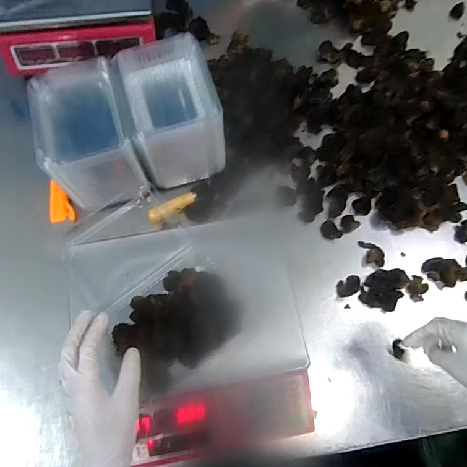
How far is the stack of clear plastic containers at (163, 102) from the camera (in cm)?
60.8
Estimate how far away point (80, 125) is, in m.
0.537
